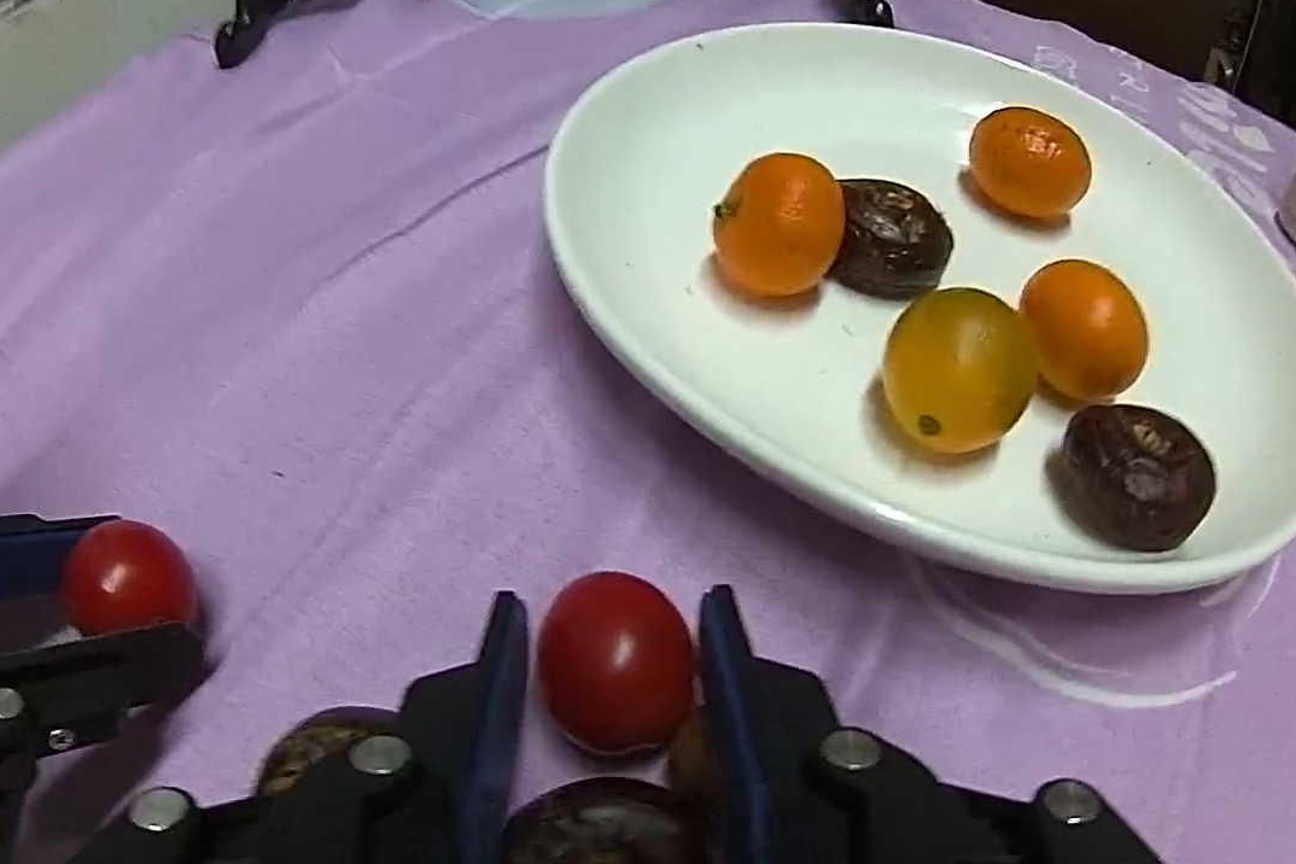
(1) So how far is the orange located at (x=782, y=212) from the white plate located at (x=655, y=141)?
[1] 76 mm
[2] 170 mm
[3] 113 mm
[4] 255 mm
Solution: [1]
(2) Width of the orange located at (x=782, y=212) please.
[1] 34 mm
[2] 61 mm
Solution: [1]
(3) farther from camera: the white plate located at (x=655, y=141) or the orange located at (x=782, y=212)?
[1] the orange
[2] the white plate
Solution: [2]
